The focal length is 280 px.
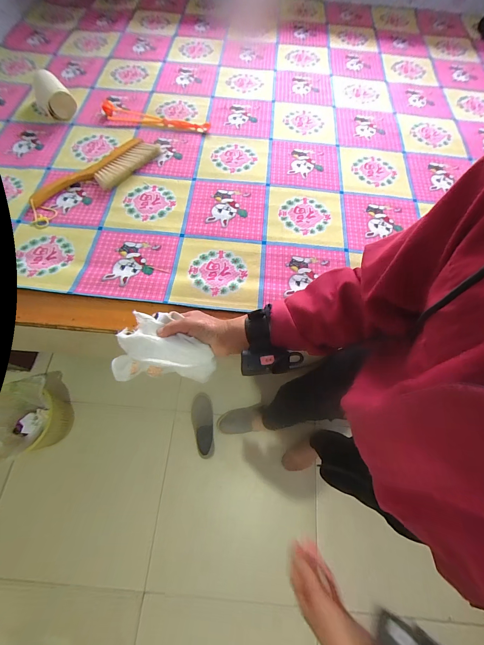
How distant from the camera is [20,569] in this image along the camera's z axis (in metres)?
0.883

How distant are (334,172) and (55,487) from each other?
144.8 cm

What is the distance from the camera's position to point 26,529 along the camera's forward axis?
0.937 meters

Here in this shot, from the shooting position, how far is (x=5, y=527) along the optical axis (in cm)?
92.3

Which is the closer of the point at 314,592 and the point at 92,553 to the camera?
the point at 314,592

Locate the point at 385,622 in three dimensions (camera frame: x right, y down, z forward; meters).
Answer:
(0.154, 0.323, 0.296)

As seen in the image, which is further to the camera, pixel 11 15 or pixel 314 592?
pixel 11 15

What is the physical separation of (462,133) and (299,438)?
1196mm

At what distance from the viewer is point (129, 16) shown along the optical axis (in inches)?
38.96

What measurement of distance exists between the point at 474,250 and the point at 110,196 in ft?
2.750

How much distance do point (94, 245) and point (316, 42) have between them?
1129 millimetres

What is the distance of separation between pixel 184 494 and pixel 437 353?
115.5 centimetres

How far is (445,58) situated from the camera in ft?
3.362

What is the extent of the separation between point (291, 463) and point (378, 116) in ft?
4.163

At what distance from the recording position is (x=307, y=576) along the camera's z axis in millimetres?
356

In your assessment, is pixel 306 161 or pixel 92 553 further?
pixel 92 553

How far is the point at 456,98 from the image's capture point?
96.1 centimetres

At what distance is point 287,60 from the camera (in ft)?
3.317

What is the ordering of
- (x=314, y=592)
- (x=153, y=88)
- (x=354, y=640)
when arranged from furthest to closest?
(x=153, y=88) > (x=314, y=592) > (x=354, y=640)

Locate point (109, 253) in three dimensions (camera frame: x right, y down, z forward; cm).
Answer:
(-33.7, -17.6, 70.1)

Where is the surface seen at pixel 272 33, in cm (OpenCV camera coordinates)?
(11.7, -111.4, 106.1)

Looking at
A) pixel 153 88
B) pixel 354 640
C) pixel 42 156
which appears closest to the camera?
pixel 354 640

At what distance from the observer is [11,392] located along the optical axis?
906mm
